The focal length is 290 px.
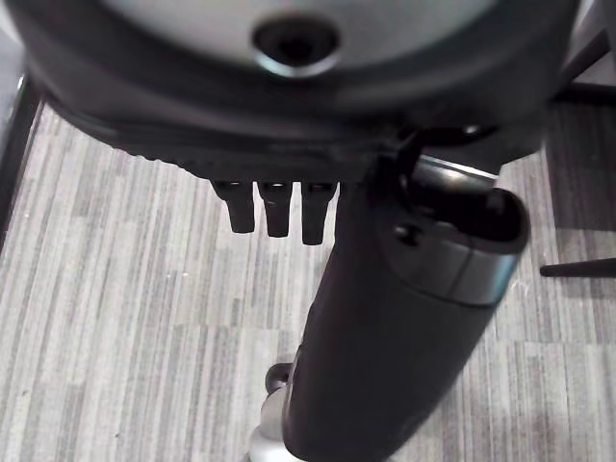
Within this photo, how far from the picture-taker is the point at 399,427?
0.103 m

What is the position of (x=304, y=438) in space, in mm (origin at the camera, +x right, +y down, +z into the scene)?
(-1, 86, 126)

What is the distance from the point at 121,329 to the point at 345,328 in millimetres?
663

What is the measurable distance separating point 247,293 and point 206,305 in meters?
0.089

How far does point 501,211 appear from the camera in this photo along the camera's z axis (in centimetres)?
6.7

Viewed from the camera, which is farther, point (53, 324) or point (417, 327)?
point (53, 324)

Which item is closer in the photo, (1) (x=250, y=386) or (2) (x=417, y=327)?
(2) (x=417, y=327)

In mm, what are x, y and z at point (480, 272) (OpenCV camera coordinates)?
(38, 7, 64)

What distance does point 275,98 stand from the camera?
0.048 meters

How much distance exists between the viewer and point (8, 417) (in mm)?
566

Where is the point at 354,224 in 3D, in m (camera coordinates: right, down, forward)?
(0.012, -0.004, 0.076)

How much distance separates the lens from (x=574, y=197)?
2.080 ft

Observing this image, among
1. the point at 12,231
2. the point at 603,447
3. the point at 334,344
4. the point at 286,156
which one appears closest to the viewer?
the point at 286,156

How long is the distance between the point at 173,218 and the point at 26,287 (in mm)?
350

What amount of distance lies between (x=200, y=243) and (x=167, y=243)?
72mm

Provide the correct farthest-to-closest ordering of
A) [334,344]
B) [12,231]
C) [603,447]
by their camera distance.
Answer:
[12,231] > [603,447] > [334,344]

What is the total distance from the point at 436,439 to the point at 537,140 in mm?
642

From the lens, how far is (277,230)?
0.150 m

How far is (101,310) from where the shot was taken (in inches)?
23.80

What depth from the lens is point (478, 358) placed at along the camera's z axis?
565 mm

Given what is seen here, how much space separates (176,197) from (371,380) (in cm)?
65.2

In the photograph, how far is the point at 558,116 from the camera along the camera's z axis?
2.231ft
